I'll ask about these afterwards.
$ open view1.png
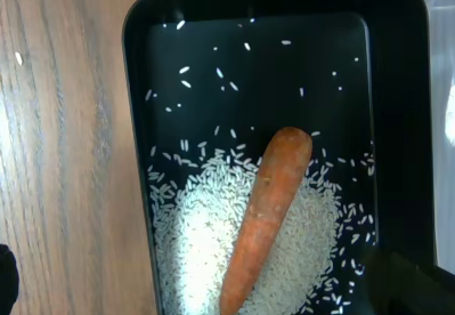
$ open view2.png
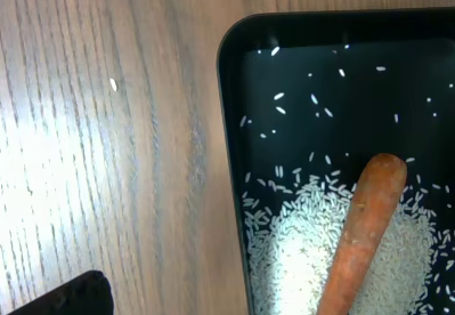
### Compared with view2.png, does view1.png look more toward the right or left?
right

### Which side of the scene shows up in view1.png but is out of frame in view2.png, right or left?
right

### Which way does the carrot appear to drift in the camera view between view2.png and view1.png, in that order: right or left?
left

